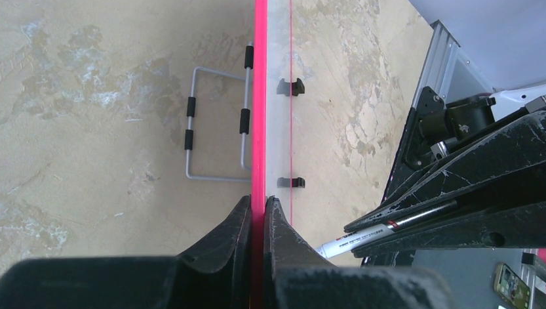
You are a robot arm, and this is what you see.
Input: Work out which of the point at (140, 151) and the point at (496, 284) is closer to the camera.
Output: The point at (140, 151), I think.
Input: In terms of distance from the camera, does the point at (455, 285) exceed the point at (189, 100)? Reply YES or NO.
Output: YES
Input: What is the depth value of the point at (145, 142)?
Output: 0.35 metres.
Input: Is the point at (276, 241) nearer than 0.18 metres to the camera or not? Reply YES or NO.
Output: YES
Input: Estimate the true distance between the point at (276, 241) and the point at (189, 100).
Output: 0.33 metres
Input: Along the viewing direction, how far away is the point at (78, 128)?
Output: 0.32 metres, roughly.
